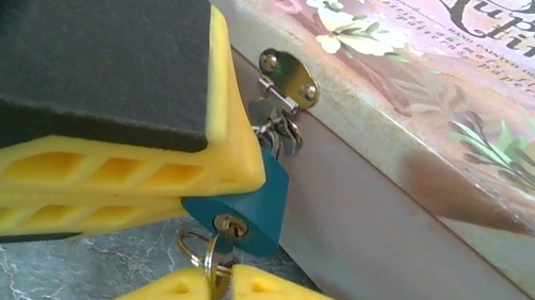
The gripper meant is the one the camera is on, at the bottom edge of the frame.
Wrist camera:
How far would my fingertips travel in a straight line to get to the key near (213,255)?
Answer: 0.3 inches
